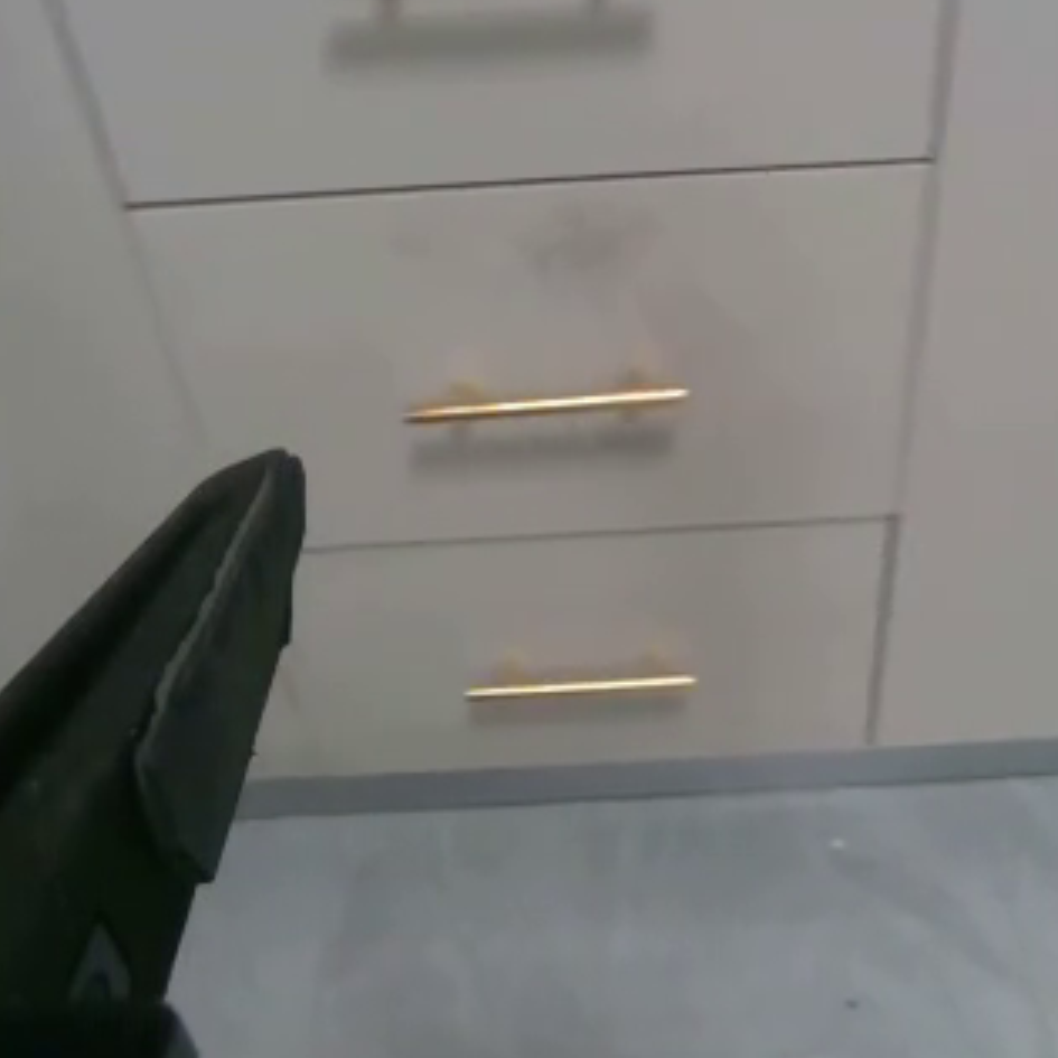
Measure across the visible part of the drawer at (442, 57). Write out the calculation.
Actual size ≈ 41.2 cm
Opposite edges: (82, 57), (935, 57)
Size in the image = 935 − 82 = 853 px
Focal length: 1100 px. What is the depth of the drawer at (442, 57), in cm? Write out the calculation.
Distance from the camera = focal length × actual size / size in the image = 1100 × 41.2 / 853 = 53.1 cm
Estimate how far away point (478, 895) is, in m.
0.819
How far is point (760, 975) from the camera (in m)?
0.768
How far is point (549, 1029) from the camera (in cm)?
74.7
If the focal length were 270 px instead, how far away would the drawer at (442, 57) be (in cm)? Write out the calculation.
Distance from the camera = focal length × actual size / size in the image = 270 × 41.2 / 853 = 13.0 cm
